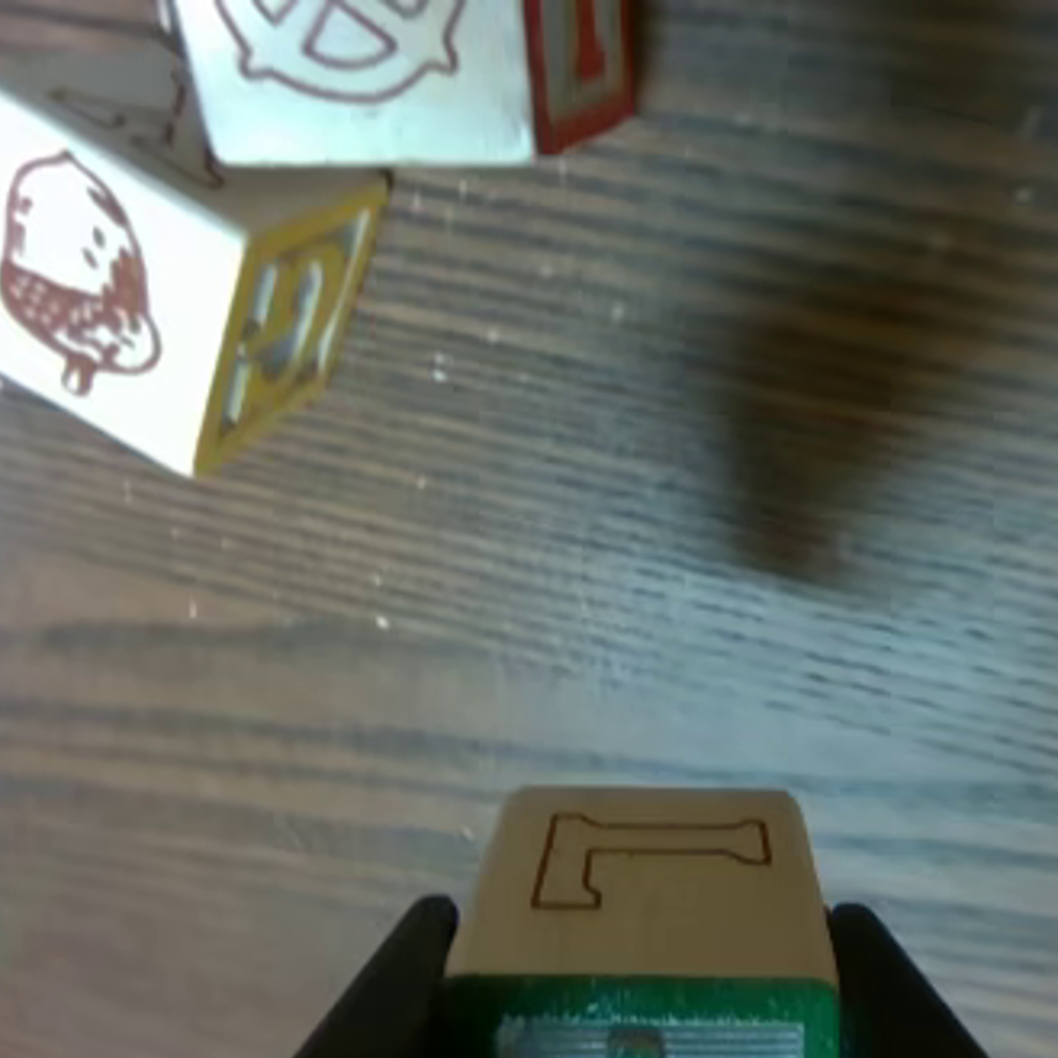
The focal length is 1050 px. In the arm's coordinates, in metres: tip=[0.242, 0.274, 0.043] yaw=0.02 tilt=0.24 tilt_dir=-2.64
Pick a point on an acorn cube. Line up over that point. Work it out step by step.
Acorn cube: pixel (107, 274)
Spot straight below the gripper: (759, 641)
Gap right in the picture: about -0.061 m
Gap up in the picture: about 0.053 m
Picture right, in the arm's axes = (cos(yaw), sin(yaw)) = (cos(0.02), sin(0.02)) = (1.000, 0.020)
Picture up, in the arm's axes = (-sin(yaw), cos(yaw)) = (-0.020, 1.000)
Move = gap right * picture right + gap up * picture up = -0.061 * (1.000, 0.020) + 0.053 * (-0.020, 1.000) = (-0.062, 0.052) m
Target = tip + move = (0.242, 0.274) + (-0.062, 0.052) = (0.180, 0.326) m
Distance to move = sqrt((-0.062)^2 + 0.052^2) = 0.081 m
Lined up before the move (within 0.02 m)? 0.081 >= 0.02, so no
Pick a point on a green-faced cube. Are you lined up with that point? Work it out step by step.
Green-faced cube: pixel (638, 873)
Spot straight below the gripper: (759, 641)
Gap right in the picture: about -0.004 m
Gap up in the picture: about 0.010 m (measured in the arm's xy plane; from this camera angle, the point appears below the landing spot)
Picture right, in the arm's axes = (cos(yaw), sin(yaw)) = (cos(0.02), sin(0.02)) = (1.000, 0.020)
Picture up, in the arm's axes = (-sin(yaw), cos(yaw)) = (-0.020, 1.000)
Move = gap right * picture right + gap up * picture up = -0.004 * (1.000, 0.020) + 0.010 * (-0.020, 1.000) = (-0.004, 0.010) m
Target = tip + move = (0.242, 0.274) + (-0.004, 0.010) = (0.238, 0.284) m
Distance to move = sqrt((-0.004)^2 + 0.010^2) = 0.011 m
Lined up (within 0.02 m)? 0.011 < 0.02, so yes
